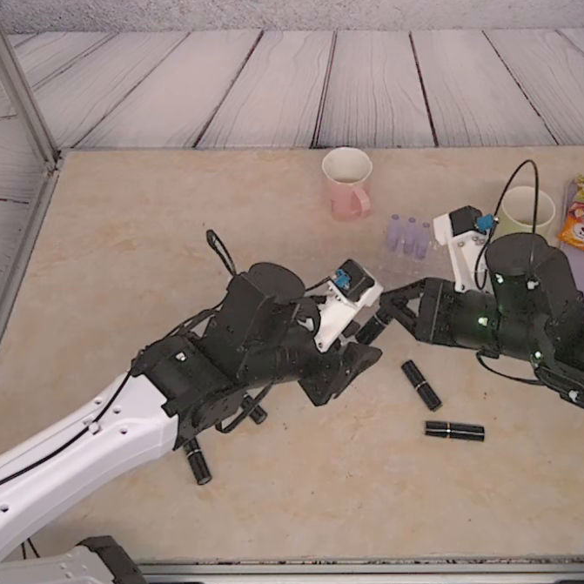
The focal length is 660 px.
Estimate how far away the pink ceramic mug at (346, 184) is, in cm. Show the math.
Edge pixels: (346, 146), (346, 223)
True span ≈ 12.7 cm
Apparent span = 223 - 146 = 77 px
Depth = focal length * true span / apparent span = 660 * 12.7 / 77 = 108.9 cm
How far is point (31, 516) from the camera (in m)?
0.452
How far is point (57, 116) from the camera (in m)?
1.211
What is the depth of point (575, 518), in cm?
82.3
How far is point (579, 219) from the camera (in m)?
1.094
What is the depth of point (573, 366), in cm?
54.8
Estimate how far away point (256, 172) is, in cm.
121.6
